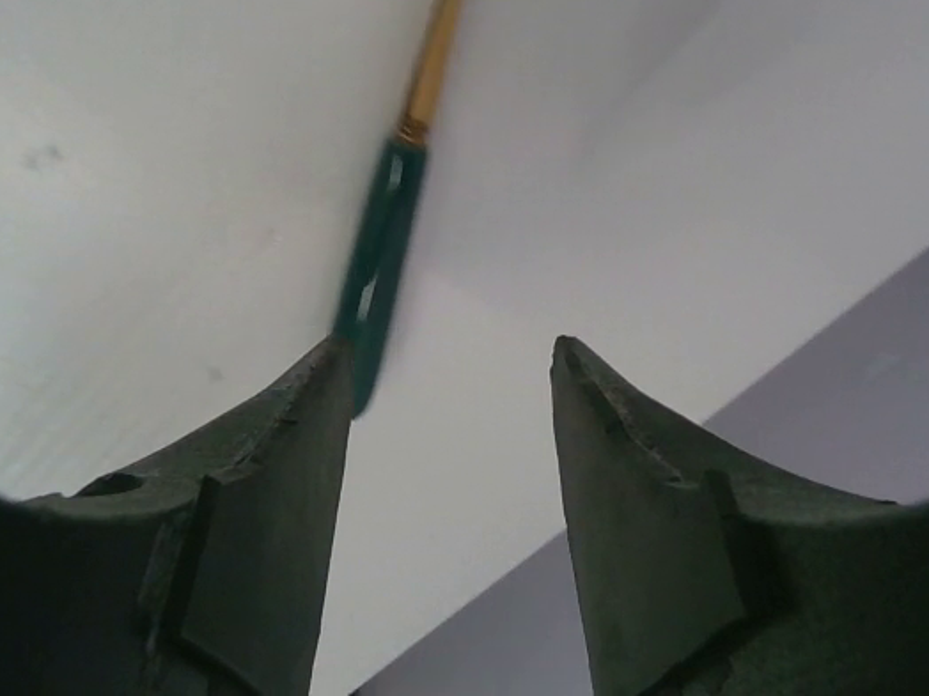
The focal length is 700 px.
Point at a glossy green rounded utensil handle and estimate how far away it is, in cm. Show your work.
Pixel: (369, 296)
Opposite edges: (347, 270), (397, 281)
Size in the image = √((397 - 347)² + (281 - 270)²) = 51 px
True size ≈ 1.3 cm
Distance = focal length × true size / size in the image = 700 × 1.3 / 51 = 17.8 cm
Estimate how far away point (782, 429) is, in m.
0.301
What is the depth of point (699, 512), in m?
0.062
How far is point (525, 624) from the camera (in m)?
0.347
